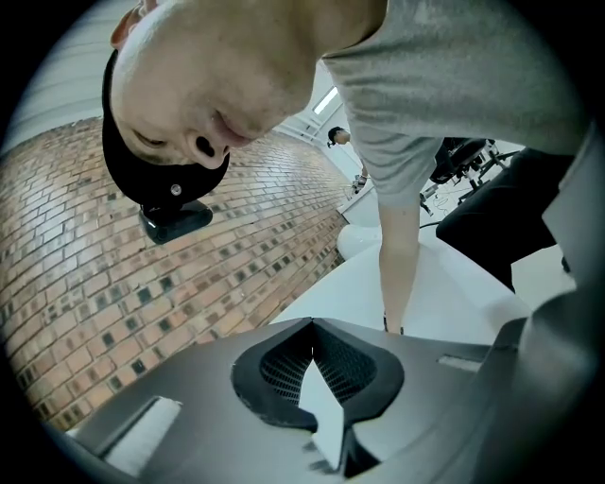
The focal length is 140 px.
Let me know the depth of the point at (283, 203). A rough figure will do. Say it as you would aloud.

one hundred one centimetres

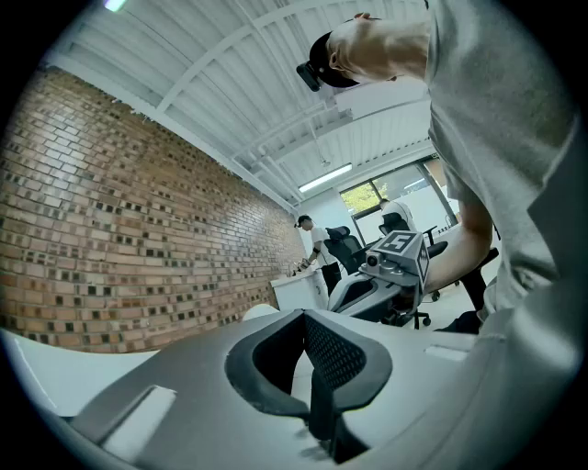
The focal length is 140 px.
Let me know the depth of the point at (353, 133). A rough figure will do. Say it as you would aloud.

two hundred twenty-three centimetres

